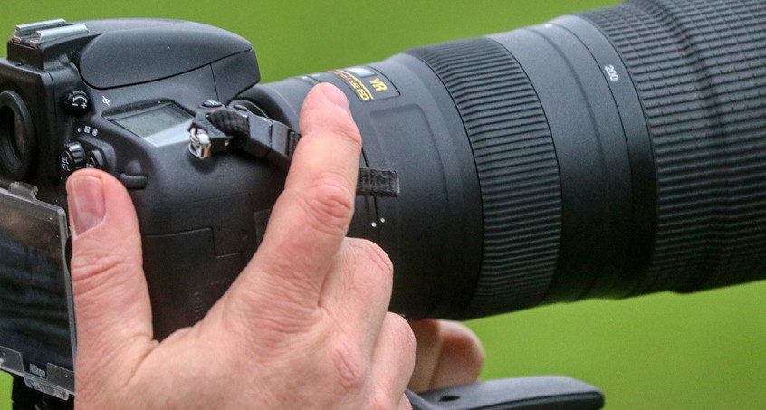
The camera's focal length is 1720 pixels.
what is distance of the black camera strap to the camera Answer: Approx. 48.7 cm
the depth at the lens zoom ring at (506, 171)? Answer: Approx. 56.9 cm
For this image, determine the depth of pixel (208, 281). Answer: Approx. 48.4 cm
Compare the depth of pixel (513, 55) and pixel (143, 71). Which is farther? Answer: Pixel (513, 55)
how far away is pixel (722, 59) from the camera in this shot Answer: Approx. 60.2 cm
